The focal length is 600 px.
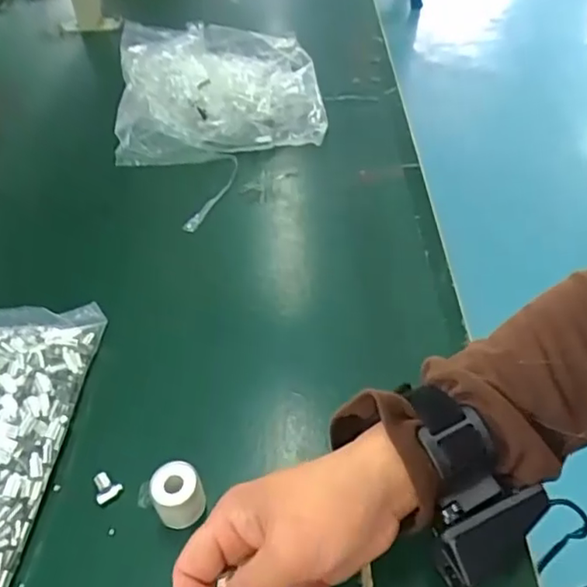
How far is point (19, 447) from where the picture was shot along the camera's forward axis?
1.301 ft

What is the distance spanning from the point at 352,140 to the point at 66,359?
0.393 m

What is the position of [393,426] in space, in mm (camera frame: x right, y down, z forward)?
(50, 67, 303)

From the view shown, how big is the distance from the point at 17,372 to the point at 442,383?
0.295 m

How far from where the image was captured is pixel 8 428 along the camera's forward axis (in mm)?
400

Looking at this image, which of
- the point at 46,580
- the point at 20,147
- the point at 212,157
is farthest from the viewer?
the point at 20,147

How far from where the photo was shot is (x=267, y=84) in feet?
2.328

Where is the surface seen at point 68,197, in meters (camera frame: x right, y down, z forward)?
(-0.281, -0.120, 0.751)

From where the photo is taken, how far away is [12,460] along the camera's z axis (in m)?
0.390

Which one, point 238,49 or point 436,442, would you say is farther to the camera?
point 238,49

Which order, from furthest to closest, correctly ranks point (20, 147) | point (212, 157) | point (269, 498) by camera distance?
point (20, 147) → point (212, 157) → point (269, 498)

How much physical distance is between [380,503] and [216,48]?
24.70 inches

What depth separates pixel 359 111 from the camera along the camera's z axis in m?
0.716

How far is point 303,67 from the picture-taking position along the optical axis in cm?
74.0

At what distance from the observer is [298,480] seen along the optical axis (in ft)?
0.982

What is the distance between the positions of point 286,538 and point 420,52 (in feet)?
8.847

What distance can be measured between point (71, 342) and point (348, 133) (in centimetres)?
39.1

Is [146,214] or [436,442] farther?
[146,214]

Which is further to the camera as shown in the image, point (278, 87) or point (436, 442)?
point (278, 87)

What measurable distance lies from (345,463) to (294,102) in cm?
50.5

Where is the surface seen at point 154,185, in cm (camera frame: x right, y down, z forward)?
(-16.5, -12.8, 71.5)

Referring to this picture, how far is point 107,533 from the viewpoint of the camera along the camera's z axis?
1.237 ft

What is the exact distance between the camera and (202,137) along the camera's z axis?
64.0 centimetres
